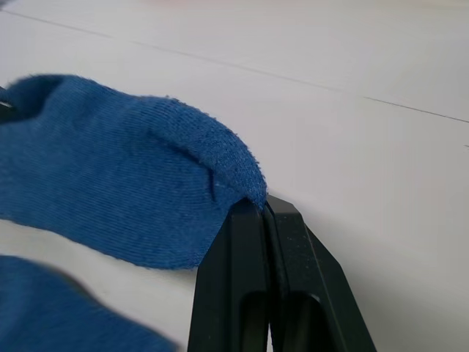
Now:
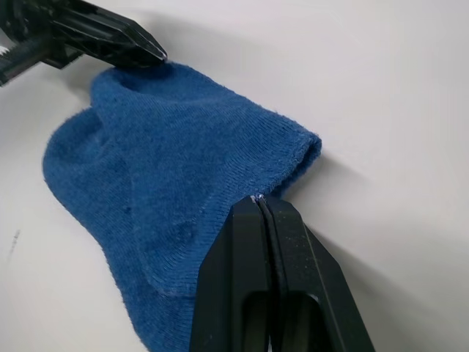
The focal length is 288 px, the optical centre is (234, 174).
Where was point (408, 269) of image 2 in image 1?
out of view
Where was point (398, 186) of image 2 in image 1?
hidden
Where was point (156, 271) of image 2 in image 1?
moved
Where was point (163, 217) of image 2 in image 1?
moved
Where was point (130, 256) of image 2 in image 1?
moved
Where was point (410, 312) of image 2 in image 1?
out of view
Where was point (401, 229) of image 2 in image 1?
out of view
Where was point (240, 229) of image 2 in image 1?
on the gripper
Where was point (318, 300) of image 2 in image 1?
on the gripper
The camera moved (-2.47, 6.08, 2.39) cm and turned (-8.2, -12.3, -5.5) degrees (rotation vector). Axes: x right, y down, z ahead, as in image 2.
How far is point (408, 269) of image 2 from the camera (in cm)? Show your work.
Same point in image 1: out of view, so can't triangulate
Estimated depth ≈ 10.5 cm
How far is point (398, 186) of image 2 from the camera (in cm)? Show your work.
Same point in image 1: hidden, so can't triangulate
Estimated depth ≈ 12.1 cm
